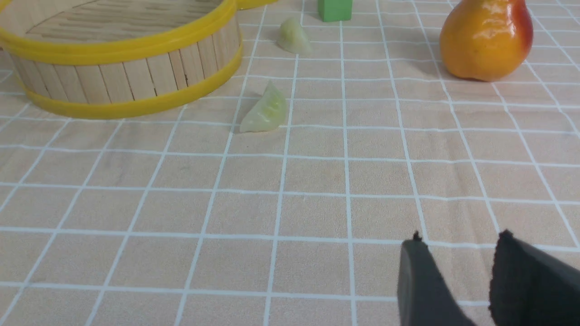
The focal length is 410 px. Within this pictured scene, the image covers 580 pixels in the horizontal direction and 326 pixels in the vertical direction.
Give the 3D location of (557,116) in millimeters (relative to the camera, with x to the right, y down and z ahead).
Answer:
(228, -48, 365)

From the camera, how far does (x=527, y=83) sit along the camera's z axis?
40.5 centimetres

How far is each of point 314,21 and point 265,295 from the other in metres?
0.385

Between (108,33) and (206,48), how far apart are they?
13.3 centimetres

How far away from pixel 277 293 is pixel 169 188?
125 millimetres

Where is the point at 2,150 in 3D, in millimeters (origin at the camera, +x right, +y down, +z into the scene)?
(-255, -17, 354)

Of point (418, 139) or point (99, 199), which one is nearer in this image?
point (99, 199)

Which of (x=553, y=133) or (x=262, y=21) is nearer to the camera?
(x=553, y=133)

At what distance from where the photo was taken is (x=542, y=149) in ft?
1.095

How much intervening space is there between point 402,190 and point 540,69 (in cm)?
23.8

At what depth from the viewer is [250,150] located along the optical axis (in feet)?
1.132

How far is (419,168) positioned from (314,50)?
21.4 cm

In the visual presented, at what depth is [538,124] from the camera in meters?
0.358

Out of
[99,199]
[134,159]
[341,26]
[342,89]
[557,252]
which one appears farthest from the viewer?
[341,26]

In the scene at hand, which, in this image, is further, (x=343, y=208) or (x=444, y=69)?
(x=444, y=69)

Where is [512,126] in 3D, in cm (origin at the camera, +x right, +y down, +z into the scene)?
(18.5, -3.9, 35.7)

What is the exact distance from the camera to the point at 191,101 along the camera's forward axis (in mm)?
400

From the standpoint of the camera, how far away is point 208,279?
256 millimetres

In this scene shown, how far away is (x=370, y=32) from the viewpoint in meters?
0.496

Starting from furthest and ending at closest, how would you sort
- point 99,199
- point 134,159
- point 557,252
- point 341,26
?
point 341,26, point 134,159, point 99,199, point 557,252

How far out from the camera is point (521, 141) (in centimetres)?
34.1

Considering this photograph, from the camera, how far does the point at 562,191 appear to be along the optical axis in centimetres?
30.0
